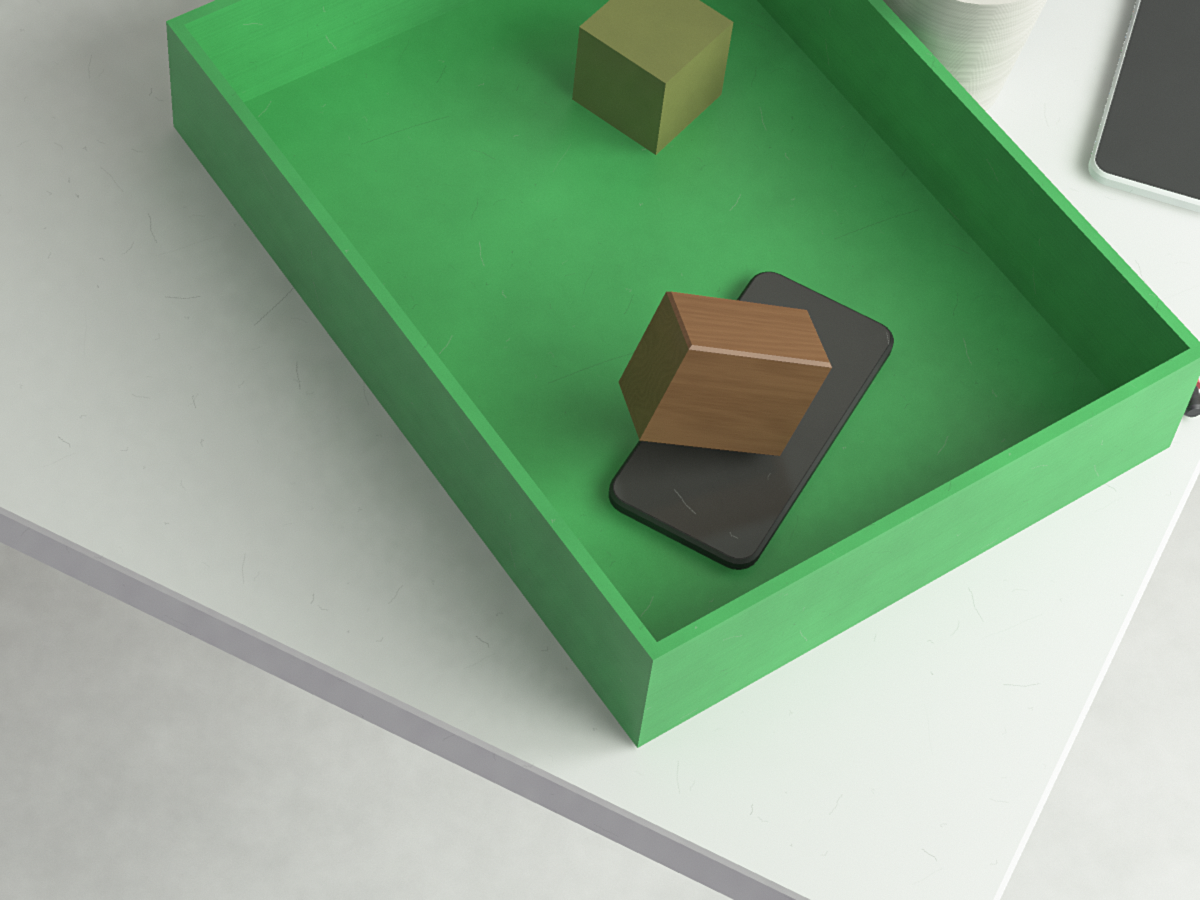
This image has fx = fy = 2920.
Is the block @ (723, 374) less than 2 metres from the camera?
Yes.
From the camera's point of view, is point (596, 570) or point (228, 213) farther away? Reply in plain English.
Point (228, 213) is further.
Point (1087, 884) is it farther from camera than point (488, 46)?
Yes.
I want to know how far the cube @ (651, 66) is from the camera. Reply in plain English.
Approximately 1.39 metres.
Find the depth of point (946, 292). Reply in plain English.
1.39 metres or so.
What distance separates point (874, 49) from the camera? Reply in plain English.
The camera is 1.41 metres from point (874, 49).
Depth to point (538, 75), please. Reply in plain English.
Around 1.45 metres.
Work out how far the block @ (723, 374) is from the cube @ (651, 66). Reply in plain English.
0.20 metres or so.
